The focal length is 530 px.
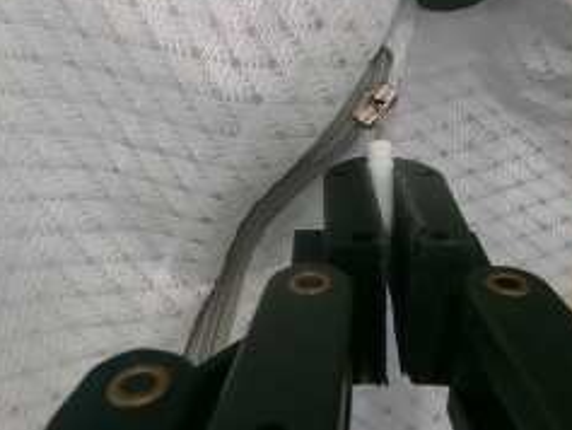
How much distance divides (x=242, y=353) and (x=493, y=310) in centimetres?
3.2

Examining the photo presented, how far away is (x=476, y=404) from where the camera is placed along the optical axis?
73 mm

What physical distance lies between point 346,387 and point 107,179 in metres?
0.096

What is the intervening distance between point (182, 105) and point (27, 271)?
0.054 m

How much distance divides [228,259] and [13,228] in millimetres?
50

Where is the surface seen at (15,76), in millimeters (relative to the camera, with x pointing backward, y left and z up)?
(-136, 66, 34)

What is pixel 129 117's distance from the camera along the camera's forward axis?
13.9 cm

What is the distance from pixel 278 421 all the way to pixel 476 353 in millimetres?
35

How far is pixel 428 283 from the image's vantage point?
7.8 cm

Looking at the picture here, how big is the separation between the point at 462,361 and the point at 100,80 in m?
0.111

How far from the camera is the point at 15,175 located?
13.2 centimetres

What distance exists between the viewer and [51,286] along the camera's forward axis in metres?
0.128

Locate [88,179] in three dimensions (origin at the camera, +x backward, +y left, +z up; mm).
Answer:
(-136, 48, 9)

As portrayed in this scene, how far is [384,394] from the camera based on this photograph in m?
0.135

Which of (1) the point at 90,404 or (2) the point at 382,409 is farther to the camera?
(2) the point at 382,409

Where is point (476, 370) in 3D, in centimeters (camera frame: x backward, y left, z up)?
(-7.4, -2.8, -2.3)

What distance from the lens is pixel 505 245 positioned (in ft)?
0.483

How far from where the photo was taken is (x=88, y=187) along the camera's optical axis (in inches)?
5.33

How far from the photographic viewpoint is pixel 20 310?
12.5 centimetres

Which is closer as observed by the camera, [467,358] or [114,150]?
[467,358]

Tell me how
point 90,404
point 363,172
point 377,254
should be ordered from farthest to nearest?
1. point 363,172
2. point 377,254
3. point 90,404

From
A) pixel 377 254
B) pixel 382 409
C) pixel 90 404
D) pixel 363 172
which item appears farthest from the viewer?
pixel 382 409
